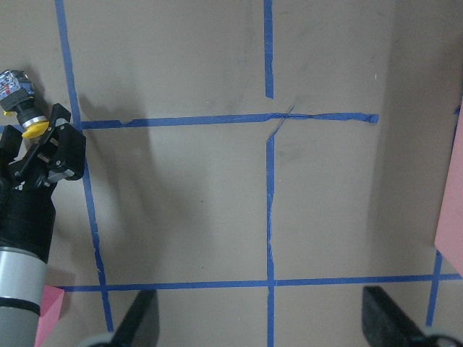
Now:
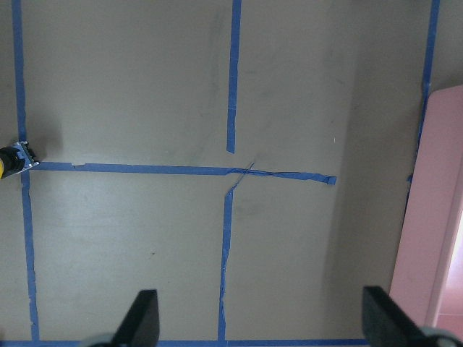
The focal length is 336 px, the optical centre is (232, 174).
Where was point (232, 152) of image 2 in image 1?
[271, 97]
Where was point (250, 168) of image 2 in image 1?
[290, 112]
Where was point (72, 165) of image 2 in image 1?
[121, 122]
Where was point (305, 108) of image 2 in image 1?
[344, 46]
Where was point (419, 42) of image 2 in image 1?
out of view
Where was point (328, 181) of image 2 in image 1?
[370, 119]
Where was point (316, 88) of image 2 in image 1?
[354, 23]
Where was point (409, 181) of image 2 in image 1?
[456, 113]
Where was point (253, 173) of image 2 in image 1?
[293, 117]
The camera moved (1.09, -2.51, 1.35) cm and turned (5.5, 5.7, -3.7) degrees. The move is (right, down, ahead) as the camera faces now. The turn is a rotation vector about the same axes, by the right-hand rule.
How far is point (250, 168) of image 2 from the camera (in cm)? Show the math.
Same point in image 1: (290, 112)
Lens distortion: small
Corrected for the turn = (290, 112) rotated by (-5.5, -5.7, 3.7) degrees = (258, 148)
Parallax in y = 148 − 168 = -20 px
Pixels from centre = 148 − 174 = -26 px
Depth = (focal length × move down − pixels from centre × move ahead) ÷ parallax = (336 × (-2.51) − (-26) × 1.35) ÷ (-20) = (-843.36 − (-35.1)) ÷ (-20) = -808.26 ÷ (-20) = 40.4 cm
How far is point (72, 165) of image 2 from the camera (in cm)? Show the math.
Same point in image 1: (121, 122)
Lens distortion: small
Corrected for the turn = (121, 122) rotated by (-5.5, -5.7, 3.7) degrees = (87, 145)
Parallax in y = 145 − 165 = -20 px
Pixels from centre = 145 − 174 = -29 px
Depth = (focal length × move down − pixels from centre × move ahead) ÷ parallax = (336 × (-2.51) − (-29) × 1.35) ÷ (-20) = (-843.36 − (-39.15)) ÷ (-20) = -804.21 ÷ (-20) = 40.2 cm
